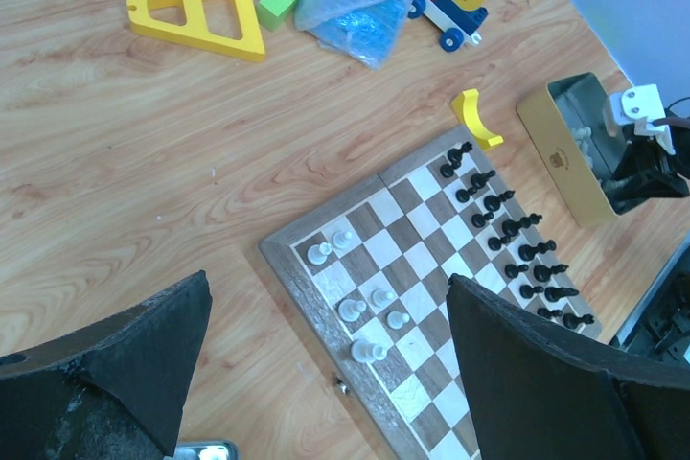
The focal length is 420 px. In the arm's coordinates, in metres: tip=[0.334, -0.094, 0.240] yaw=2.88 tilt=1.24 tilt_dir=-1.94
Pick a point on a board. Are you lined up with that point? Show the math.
Board: pixel (416, 243)
Where the gripper would land if lowered straight down: (247, 337)
Error right in the picture ~ 0.156 m
Error up in the picture ~ 0.095 m
Picture right, in the arm's axes = (cos(yaw), sin(yaw)) = (cos(2.88), sin(2.88)) = (-0.966, 0.259)
Picture up, in the arm's axes = (-sin(yaw), cos(yaw)) = (-0.259, -0.966)
Move = error right * picture right + error up * picture up = 0.156 * (-0.966, 0.259) + 0.095 * (-0.259, -0.966) = (-0.175, -0.051) m
Target = tip + move = (0.334, -0.094) + (-0.175, -0.051) = (0.159, -0.145) m
Length of the move = sqrt((-0.175)**2 + (-0.051)**2) = 0.182 m
Lined up (within 0.02 m)? 0.182 >= 0.02, so no
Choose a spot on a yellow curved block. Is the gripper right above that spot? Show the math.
Yellow curved block: pixel (464, 104)
Where the gripper would land if lowered straight down: (247, 337)
Error right in the picture ~ 0.237 m
Error up in the picture ~ 0.283 m
Picture right, in the arm's axes = (cos(yaw), sin(yaw)) = (cos(2.88), sin(2.88)) = (-0.966, 0.259)
Picture up, in the arm's axes = (-sin(yaw), cos(yaw)) = (-0.259, -0.966)
Move = error right * picture right + error up * picture up = 0.237 * (-0.966, 0.259) + 0.283 * (-0.259, -0.966) = (-0.302, -0.212) m
Target = tip + move = (0.334, -0.094) + (-0.302, -0.212) = (0.032, -0.306) m
Length of the move = sqrt((-0.302)**2 + (-0.212)**2) = 0.369 m
Lined up (within 0.02 m)? 0.369 >= 0.02, so no
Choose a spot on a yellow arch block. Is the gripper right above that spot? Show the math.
Yellow arch block: pixel (191, 34)
Where the gripper would land if lowered straight down: (247, 337)
Error right in the picture ~ -0.080 m
Error up in the picture ~ 0.281 m
Picture right, in the arm's axes = (cos(yaw), sin(yaw)) = (cos(2.88), sin(2.88)) = (-0.966, 0.259)
Picture up, in the arm's axes = (-sin(yaw), cos(yaw)) = (-0.259, -0.966)
Move = error right * picture right + error up * picture up = -0.080 * (-0.966, 0.259) + 0.281 * (-0.259, -0.966) = (0.005, -0.292) m
Target = tip + move = (0.334, -0.094) + (0.005, -0.292) = (0.339, -0.386) m
Length of the move = sqrt(0.005**2 + (-0.292)**2) = 0.292 m
Lined up (within 0.02 m)? 0.292 >= 0.02, so no
